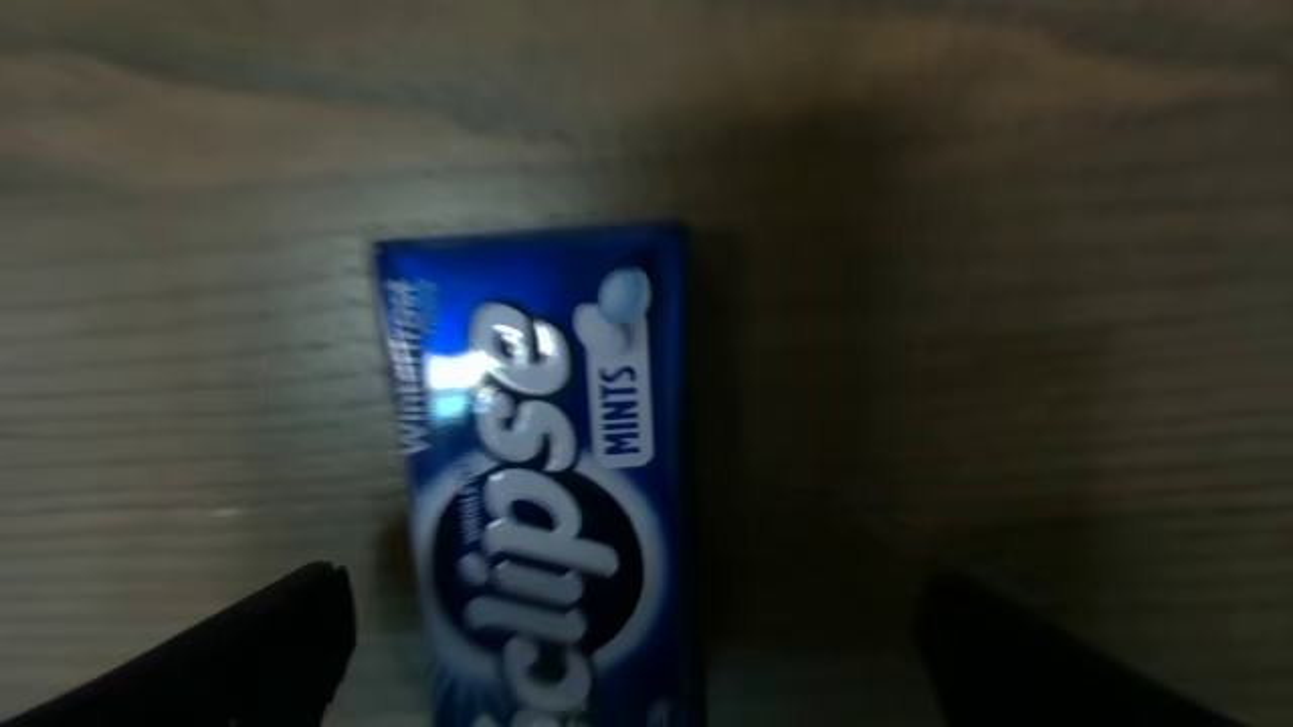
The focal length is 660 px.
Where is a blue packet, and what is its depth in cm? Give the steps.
Pixel: (532, 316)
Edge pixels: (413, 482), (682, 474)
Span in pixels = √((682 - 413)² + (482 - 474)²) = 269 px
Real span ≈ 3.2 cm
Depth = focal length · real span / span in pixels = 660 · 3.2 / 269 = 7.9 cm
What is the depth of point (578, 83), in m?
0.096
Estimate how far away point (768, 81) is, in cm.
9.5
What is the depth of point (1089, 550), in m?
0.102
